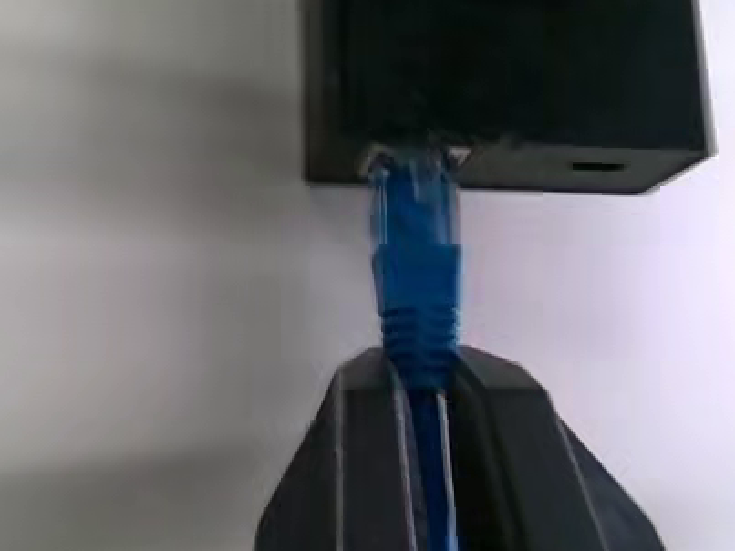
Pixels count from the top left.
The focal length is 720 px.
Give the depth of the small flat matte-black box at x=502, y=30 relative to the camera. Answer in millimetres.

approximately 96 millimetres

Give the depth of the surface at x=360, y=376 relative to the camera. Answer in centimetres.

approximately 9 centimetres

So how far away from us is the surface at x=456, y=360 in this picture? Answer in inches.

approximately 3 inches

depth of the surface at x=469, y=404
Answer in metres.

approximately 0.08 metres

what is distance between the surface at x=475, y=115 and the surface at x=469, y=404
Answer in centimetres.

approximately 4 centimetres

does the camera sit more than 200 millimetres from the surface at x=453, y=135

no

